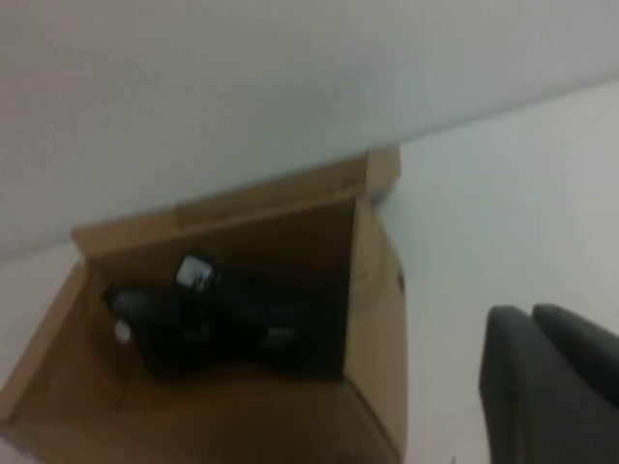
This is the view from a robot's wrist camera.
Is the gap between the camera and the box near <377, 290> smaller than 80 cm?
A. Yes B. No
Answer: A
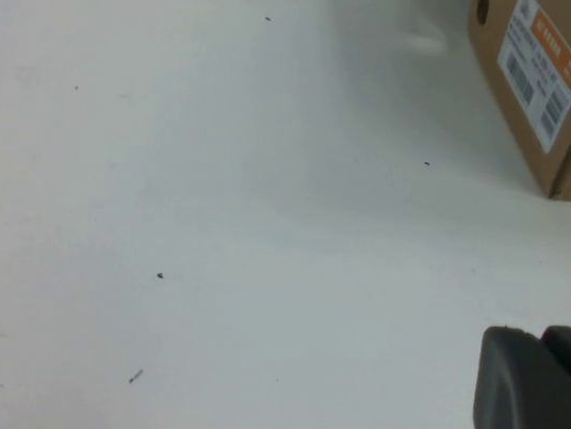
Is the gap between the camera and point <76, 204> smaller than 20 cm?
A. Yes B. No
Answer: B
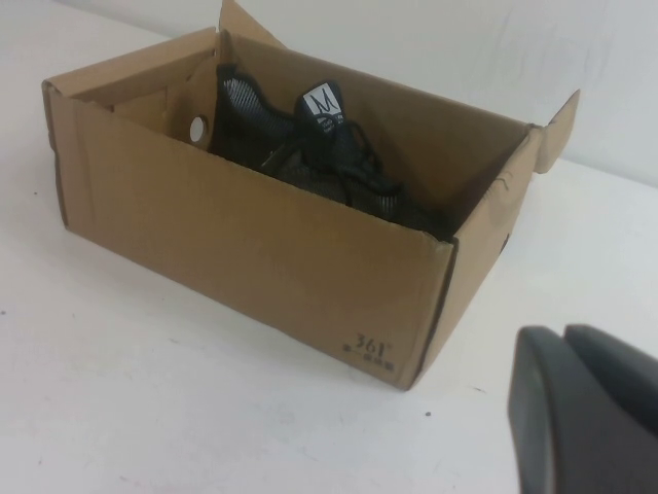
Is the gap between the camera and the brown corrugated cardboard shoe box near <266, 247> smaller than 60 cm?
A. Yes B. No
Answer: A
